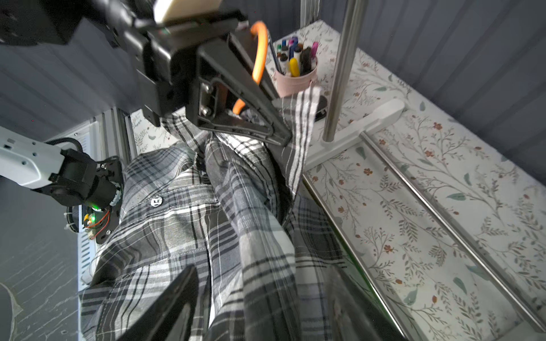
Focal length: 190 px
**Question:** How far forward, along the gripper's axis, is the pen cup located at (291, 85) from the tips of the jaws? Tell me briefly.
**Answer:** Close to 375 mm.

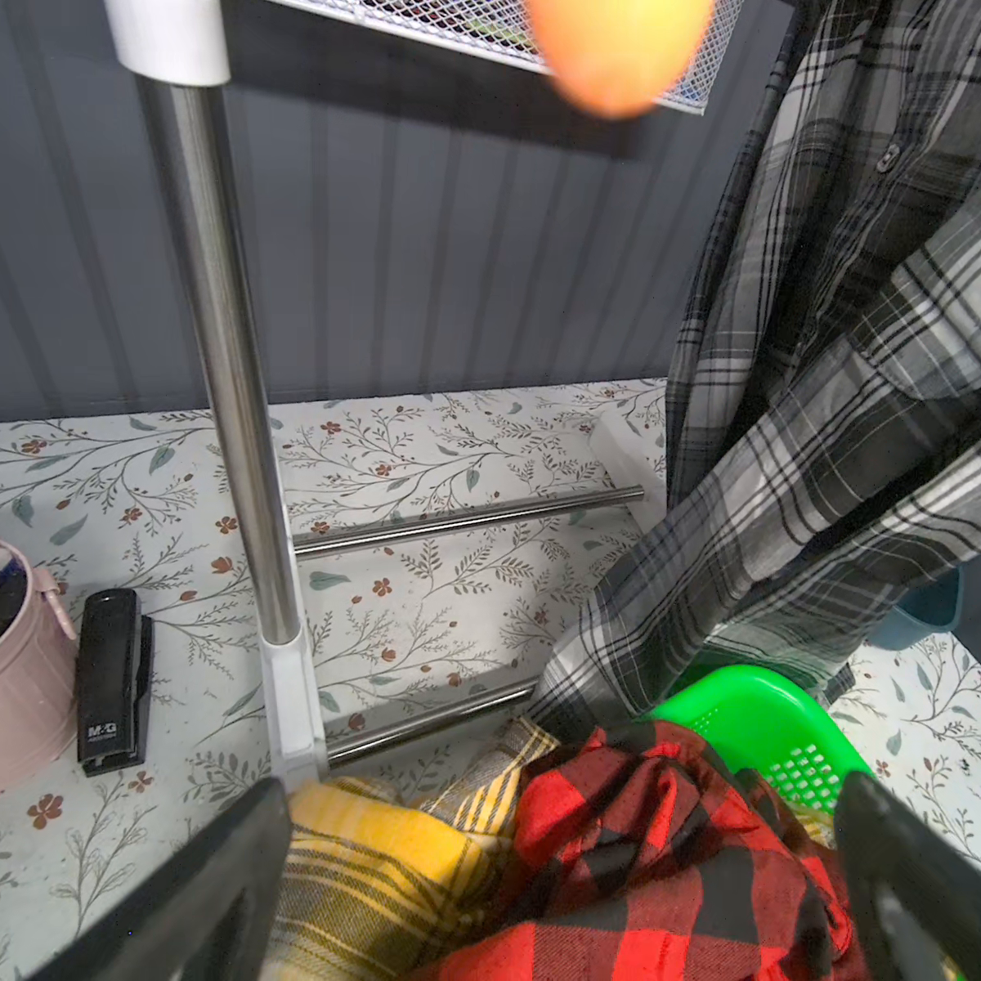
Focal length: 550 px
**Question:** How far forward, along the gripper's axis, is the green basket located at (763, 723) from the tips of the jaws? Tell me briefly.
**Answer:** Close to 228 mm.

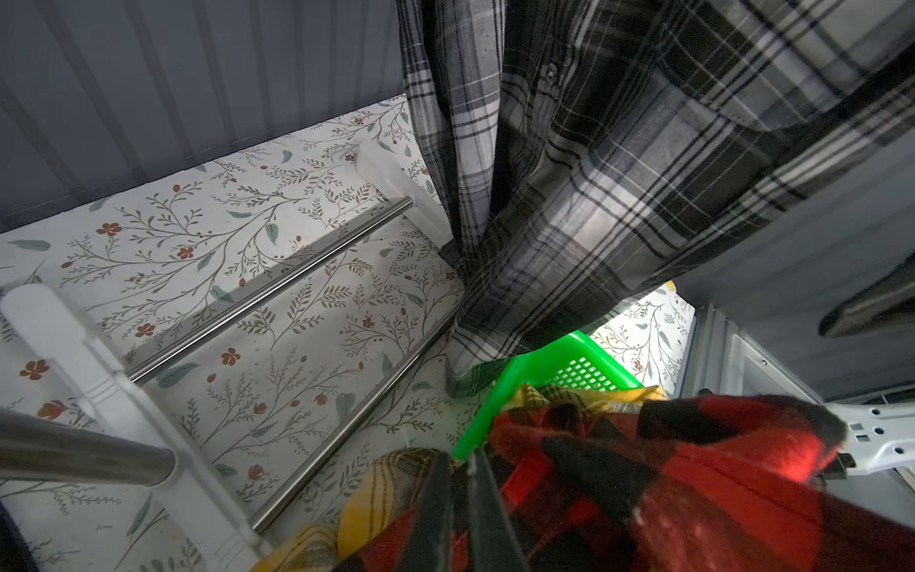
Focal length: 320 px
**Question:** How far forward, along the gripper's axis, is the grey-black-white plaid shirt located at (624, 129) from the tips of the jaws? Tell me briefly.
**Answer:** Close to 109 mm.

